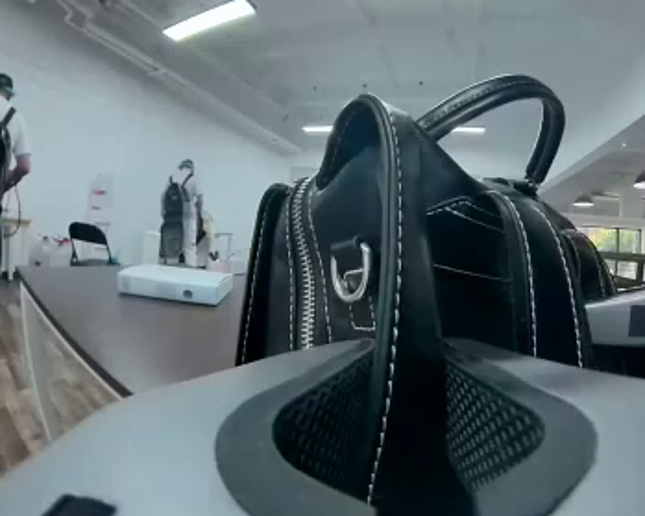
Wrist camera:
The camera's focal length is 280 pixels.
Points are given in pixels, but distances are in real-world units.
**Question:** What's the distance between pixel [268, 28] and pixel [601, 34]?
**Answer:** Somewhere around 446 cm.

**Question:** So is pixel [246, 171] further from the camera than 900 cm, would you say? Yes or no?
**Answer:** no

**Question:** Along the viewing direction, how far away is pixel [601, 34]?
**Answer:** Depth: 148 cm.

**Question:** Estimate how far from the lens pixel [331, 32] is.
**Answer:** 315 cm from the camera.

**Question:** For the log: distance between pixel [533, 119] and pixel [536, 28]?
**Answer:** It's about 250 cm.

**Question:** Give the 3D distance separating pixel [243, 110] and pixel [331, 32].
**Answer:** Around 213 cm.

**Question:** If I'm looking through this camera, how far away is pixel [533, 119]?
**Answer:** Around 396 cm.

